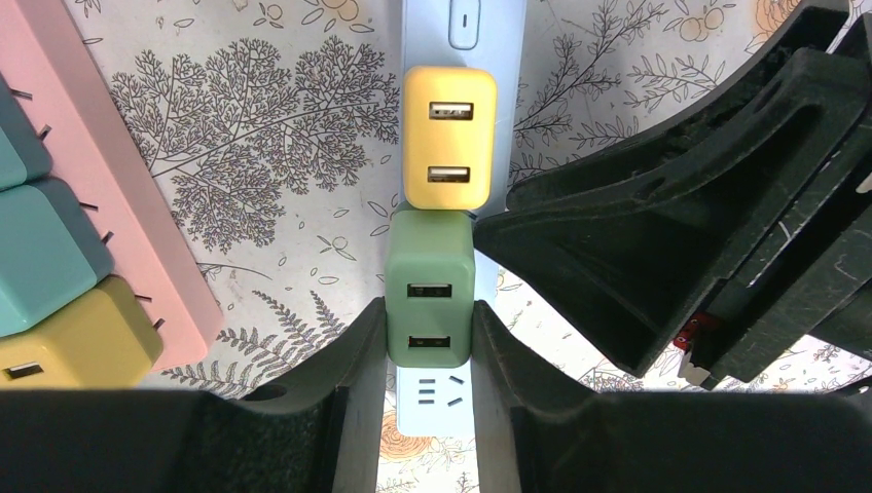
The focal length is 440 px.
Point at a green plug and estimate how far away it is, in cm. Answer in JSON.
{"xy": [431, 259], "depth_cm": 12.0}
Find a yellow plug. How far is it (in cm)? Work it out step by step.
Location: (449, 92)
Opposite edges: (449, 67), (449, 209)
Apparent size = 209 - 67 = 142 px
Real size: about 4.0 cm
Distance = focal length * real size / apparent size = 440 * 4.0 / 142 = 12.4 cm
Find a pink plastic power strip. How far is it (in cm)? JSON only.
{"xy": [49, 71], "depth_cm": 15.1}
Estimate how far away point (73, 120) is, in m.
0.157
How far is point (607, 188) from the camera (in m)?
0.135
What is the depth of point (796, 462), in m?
0.031
